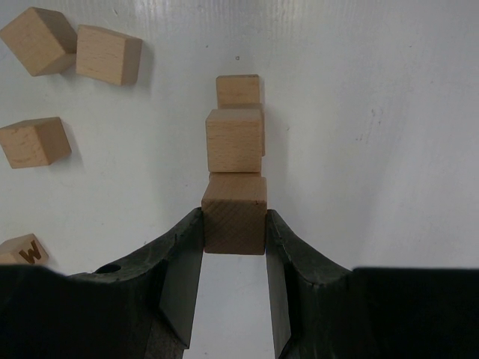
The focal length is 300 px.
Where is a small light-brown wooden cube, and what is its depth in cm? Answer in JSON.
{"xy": [233, 130], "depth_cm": 15.4}
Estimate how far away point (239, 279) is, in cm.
29.3
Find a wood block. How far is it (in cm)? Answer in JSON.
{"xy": [40, 37], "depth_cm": 17.8}
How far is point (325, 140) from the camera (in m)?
0.234
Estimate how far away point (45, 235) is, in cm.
27.4
